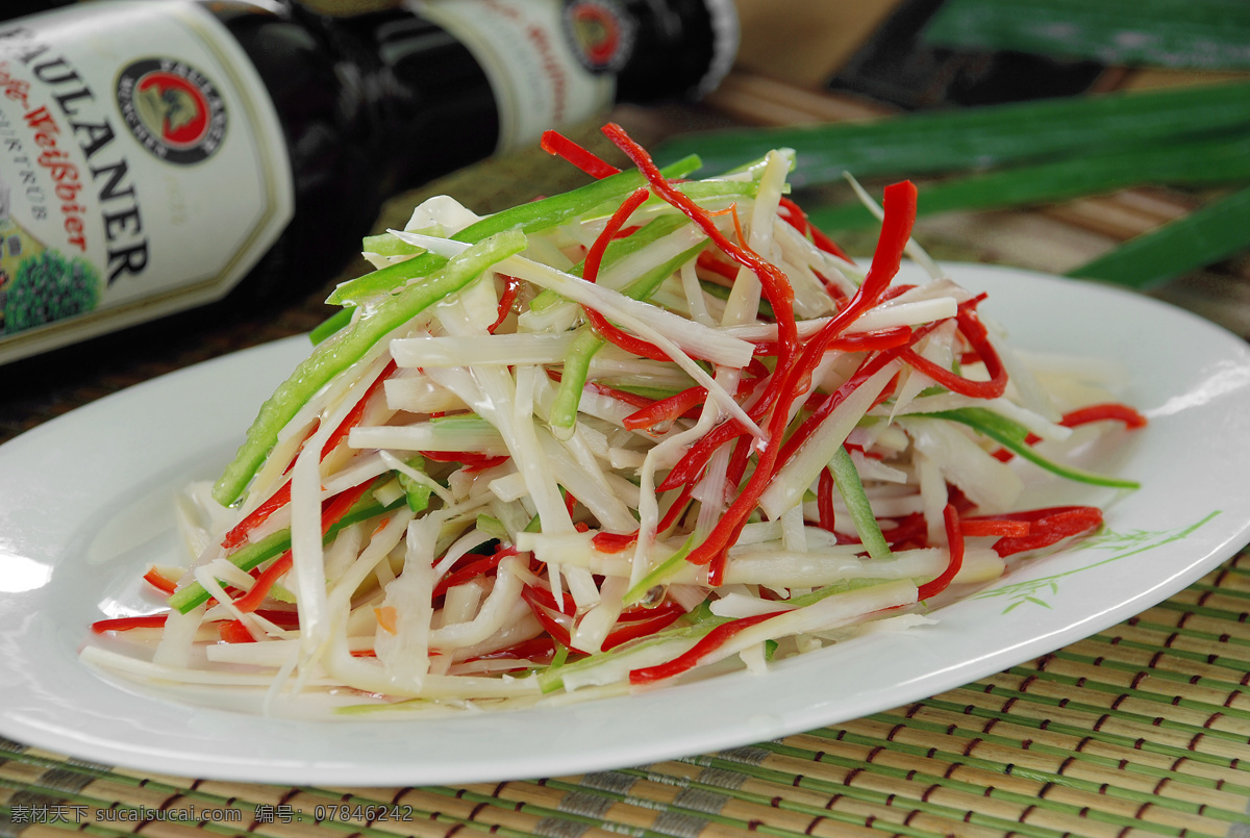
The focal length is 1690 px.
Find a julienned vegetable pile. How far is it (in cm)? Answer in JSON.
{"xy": [608, 455], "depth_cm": 30.5}
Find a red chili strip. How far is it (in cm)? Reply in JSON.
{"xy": [804, 369], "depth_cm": 30.3}
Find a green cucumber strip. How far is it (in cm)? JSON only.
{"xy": [506, 223], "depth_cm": 30.7}
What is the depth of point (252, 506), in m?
0.309
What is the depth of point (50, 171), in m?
0.385
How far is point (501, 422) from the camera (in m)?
0.296
